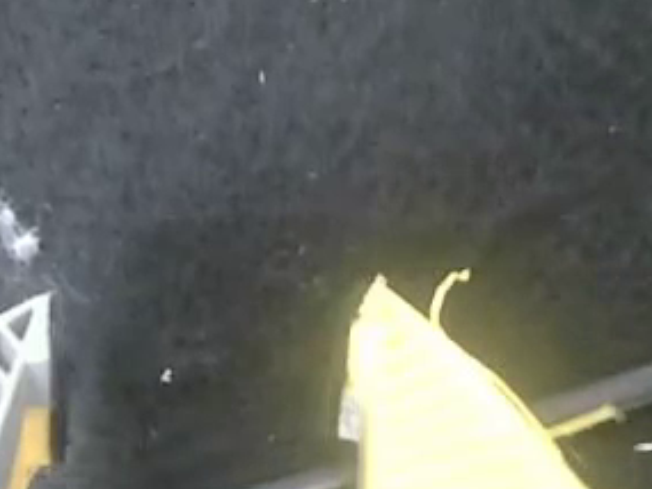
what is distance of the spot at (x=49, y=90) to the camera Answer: Approximately 0.129 meters.
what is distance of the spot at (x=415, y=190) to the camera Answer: Approximately 0.138 meters.
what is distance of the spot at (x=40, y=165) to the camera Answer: Approximately 0.130 meters.
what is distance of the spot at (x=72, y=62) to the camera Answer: Approximately 0.129 meters.
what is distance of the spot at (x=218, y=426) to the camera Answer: Approximately 0.138 meters.
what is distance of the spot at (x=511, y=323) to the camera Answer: Approximately 0.142 meters.
